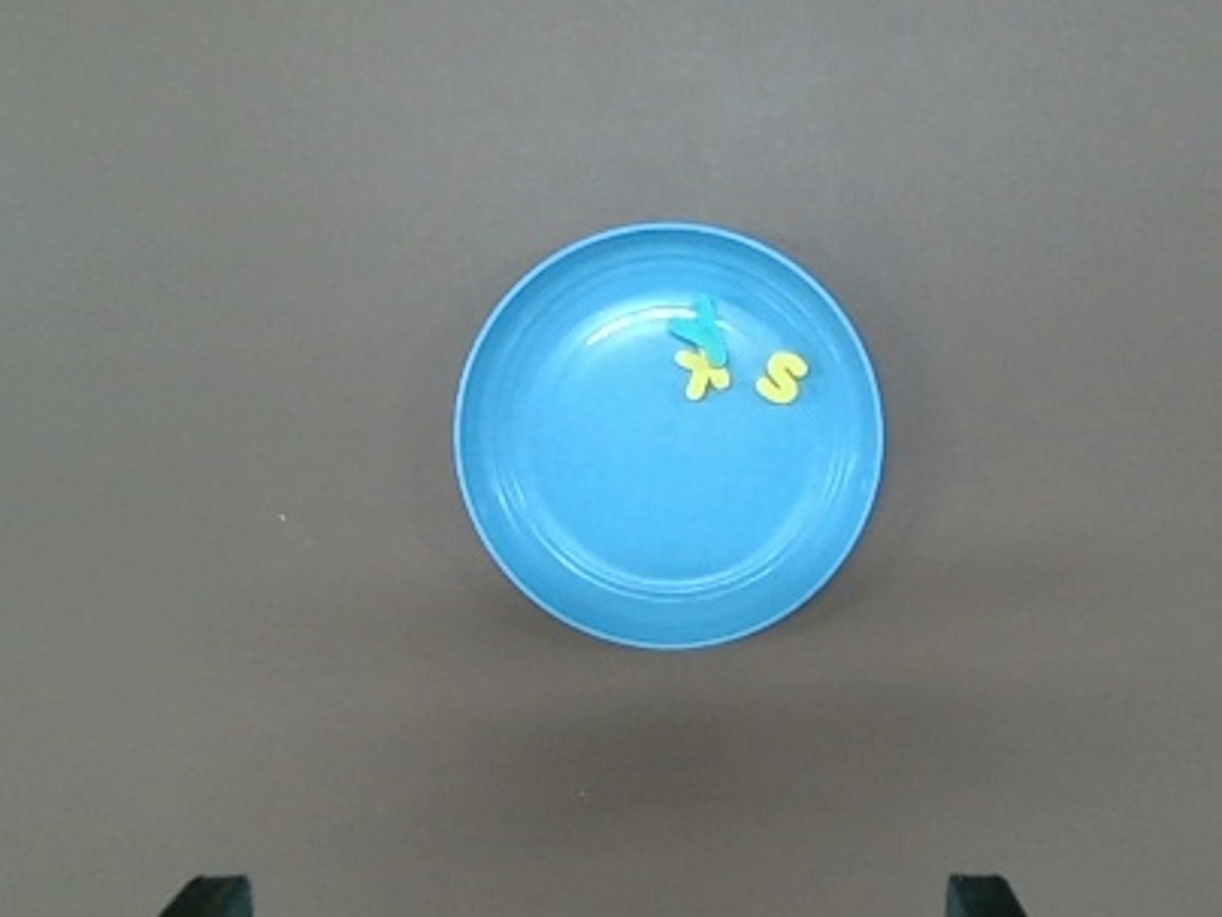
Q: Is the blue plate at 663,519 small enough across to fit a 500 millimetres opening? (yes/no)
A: yes
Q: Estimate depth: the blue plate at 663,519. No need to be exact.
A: 22 inches or so.
